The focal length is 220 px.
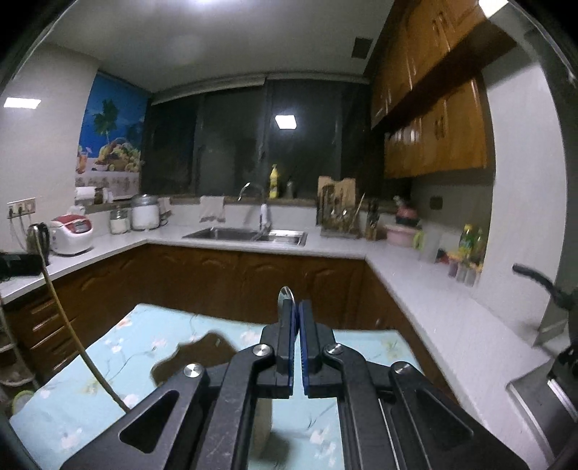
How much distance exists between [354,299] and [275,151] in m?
1.361

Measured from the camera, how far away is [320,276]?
49.03 inches

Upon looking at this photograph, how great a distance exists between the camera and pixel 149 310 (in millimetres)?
553

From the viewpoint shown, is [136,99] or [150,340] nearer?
[150,340]

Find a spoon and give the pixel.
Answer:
(286, 294)

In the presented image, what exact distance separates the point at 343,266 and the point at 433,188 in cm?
91.7

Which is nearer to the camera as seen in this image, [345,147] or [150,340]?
[150,340]

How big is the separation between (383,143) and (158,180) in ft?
7.244

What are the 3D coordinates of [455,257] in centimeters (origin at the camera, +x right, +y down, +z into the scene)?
(73.1, 4.1, 81.2)

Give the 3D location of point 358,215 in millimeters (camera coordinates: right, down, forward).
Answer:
(468, -234, 1553)

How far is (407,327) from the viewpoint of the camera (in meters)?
0.568

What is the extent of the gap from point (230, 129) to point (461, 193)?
1.922m

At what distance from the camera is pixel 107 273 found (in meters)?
0.940

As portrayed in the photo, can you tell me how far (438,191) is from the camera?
1266mm

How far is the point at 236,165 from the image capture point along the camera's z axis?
185.3cm

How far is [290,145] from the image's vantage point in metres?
1.776

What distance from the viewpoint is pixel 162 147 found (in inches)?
73.02

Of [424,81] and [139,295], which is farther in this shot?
[139,295]
